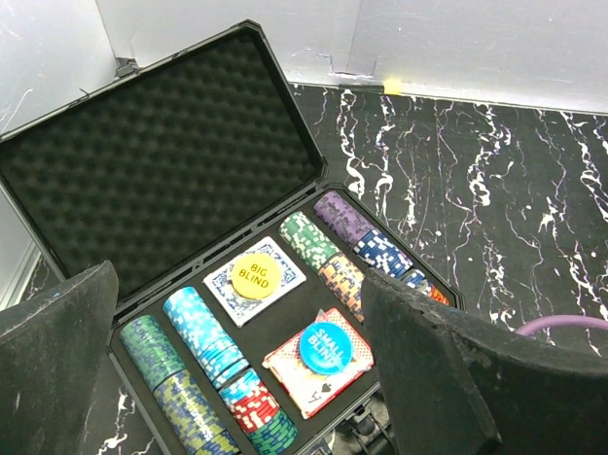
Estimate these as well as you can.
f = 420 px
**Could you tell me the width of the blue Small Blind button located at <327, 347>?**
50 millimeters

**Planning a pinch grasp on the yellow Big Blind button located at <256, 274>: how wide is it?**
52 millimeters

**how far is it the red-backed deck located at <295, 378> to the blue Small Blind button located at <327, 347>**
42 millimeters

